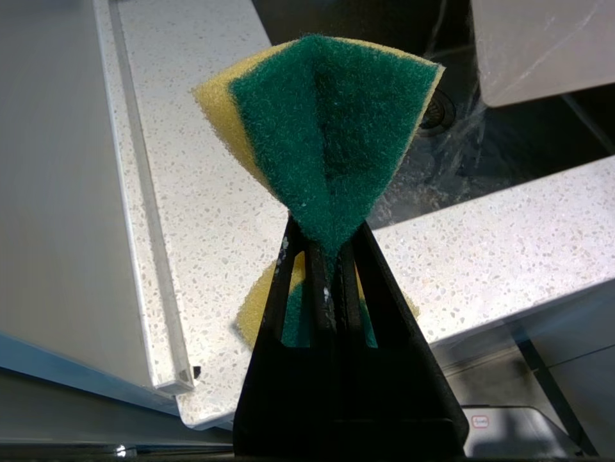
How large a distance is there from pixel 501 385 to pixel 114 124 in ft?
3.439

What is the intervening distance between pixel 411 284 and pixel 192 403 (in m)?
0.182

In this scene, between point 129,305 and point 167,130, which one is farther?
point 167,130

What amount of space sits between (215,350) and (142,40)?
1.207 ft

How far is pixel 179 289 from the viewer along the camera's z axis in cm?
32.5

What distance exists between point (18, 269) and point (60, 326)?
0.100 feet

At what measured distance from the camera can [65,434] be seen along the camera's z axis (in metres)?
0.218

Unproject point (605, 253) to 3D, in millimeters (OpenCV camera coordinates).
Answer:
(233, 18, 336)

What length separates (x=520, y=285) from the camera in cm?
32.3

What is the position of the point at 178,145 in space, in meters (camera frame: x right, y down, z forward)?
(-0.123, -0.081, 0.396)

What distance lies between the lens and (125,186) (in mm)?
318

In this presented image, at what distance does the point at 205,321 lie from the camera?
1.027 feet

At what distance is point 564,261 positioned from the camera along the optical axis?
0.332m

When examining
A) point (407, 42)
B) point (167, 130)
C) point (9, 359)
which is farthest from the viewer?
point (407, 42)

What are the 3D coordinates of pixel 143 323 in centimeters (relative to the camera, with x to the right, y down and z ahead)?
(-10.7, 6.0, 26.8)

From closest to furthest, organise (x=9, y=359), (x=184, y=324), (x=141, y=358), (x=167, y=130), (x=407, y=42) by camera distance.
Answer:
1. (x=9, y=359)
2. (x=141, y=358)
3. (x=184, y=324)
4. (x=167, y=130)
5. (x=407, y=42)

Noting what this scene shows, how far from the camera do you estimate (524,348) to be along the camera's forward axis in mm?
1068

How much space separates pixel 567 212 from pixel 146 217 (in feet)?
1.110

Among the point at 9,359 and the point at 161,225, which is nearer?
the point at 9,359

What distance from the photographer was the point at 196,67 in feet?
1.476

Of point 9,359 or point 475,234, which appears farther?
point 475,234

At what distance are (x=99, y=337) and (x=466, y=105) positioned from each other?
2.285 feet

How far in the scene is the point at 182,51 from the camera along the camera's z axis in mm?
463
